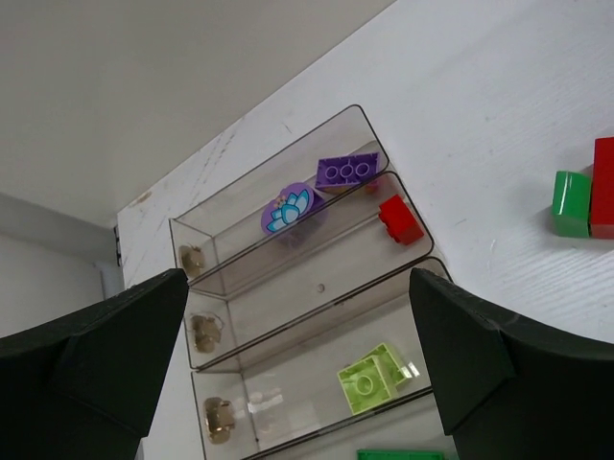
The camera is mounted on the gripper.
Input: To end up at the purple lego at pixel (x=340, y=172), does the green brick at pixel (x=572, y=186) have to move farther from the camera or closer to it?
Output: farther
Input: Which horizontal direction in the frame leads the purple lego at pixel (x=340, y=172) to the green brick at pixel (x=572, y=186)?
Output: right
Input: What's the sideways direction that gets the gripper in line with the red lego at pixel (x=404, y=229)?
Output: right
